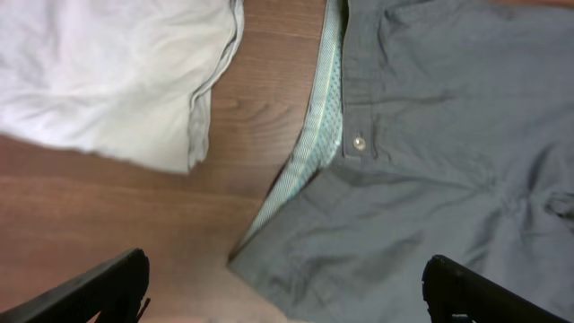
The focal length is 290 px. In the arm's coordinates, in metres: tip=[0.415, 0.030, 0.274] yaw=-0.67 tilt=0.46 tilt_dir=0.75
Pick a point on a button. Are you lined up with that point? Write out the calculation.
Button: at (360, 144)
Going straight down, the gripper lands at: (270, 186)
Offset right in the picture: about 0.116 m
Offset up in the picture: about 0.056 m
Picture right, in the arm's axes = (cos(yaw), sin(yaw)) = (cos(-0.67), sin(-0.67)) = (0.784, -0.621)
Picture up, in the arm's axes = (-sin(yaw), cos(yaw)) = (0.621, 0.784)
Move = offset right * picture right + offset up * picture up = 0.116 * (0.784, -0.621) + 0.056 * (0.621, 0.784) = (0.126, -0.028) m
Target = tip + move = (0.415, 0.030) + (0.126, -0.028) = (0.541, 0.002) m
Length of the move = sqrt(0.126^2 + (-0.028)^2) = 0.129 m
Lined up (within 0.02 m)? 0.129 >= 0.02, so no
